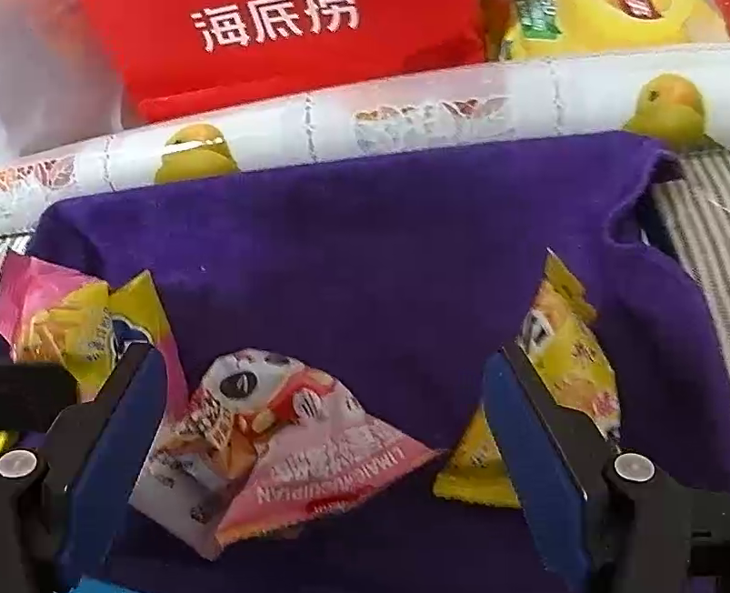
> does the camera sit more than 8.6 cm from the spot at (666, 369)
yep
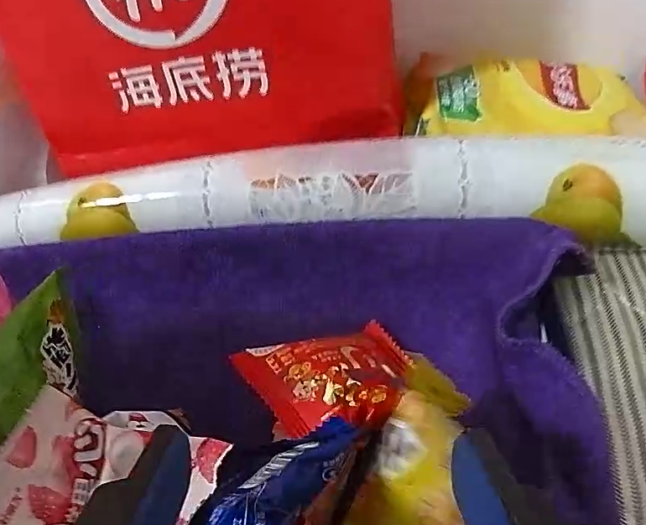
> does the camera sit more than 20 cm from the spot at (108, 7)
yep
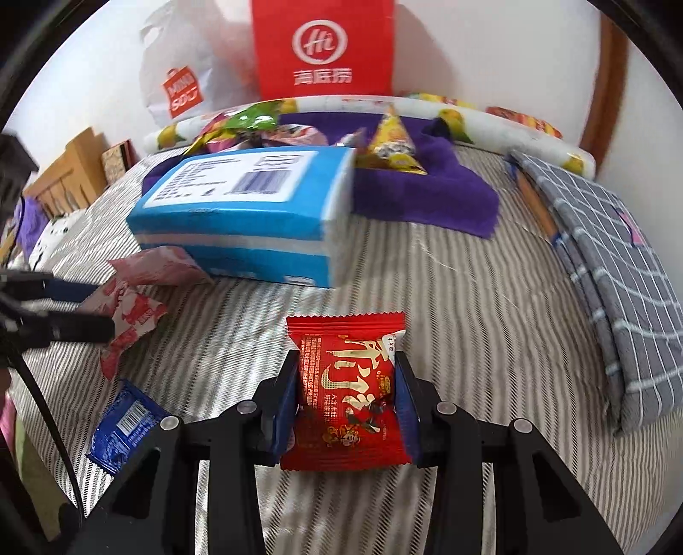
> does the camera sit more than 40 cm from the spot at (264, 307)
nope
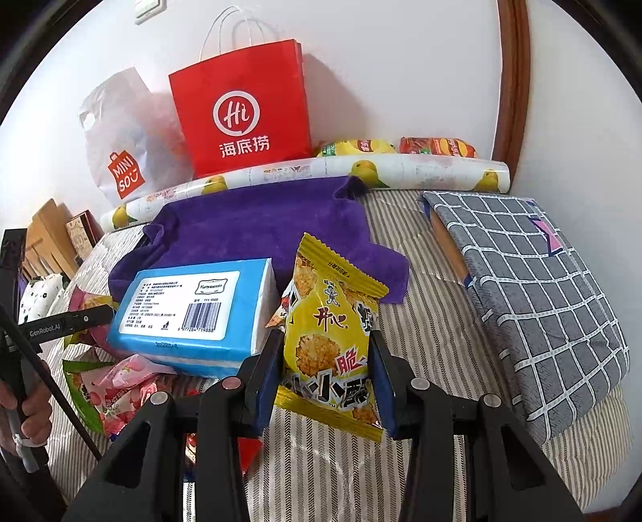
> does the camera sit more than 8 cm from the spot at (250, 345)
yep
